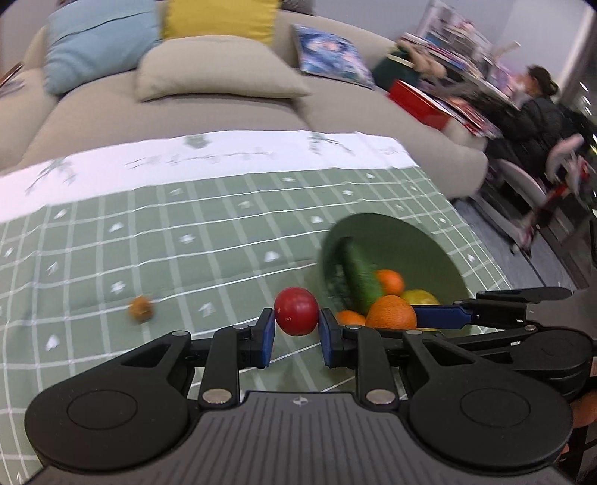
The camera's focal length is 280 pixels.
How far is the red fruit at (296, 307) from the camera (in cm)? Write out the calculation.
True size ≈ 2.7 cm
Edges: (296, 287), (296, 335)
Size in the image = 335 - 287 = 48 px
Depth = focal length * true size / size in the image = 280 * 2.7 / 48 = 15.8 cm
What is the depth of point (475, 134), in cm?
98.7
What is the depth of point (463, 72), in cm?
103.7
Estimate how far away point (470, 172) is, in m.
1.054
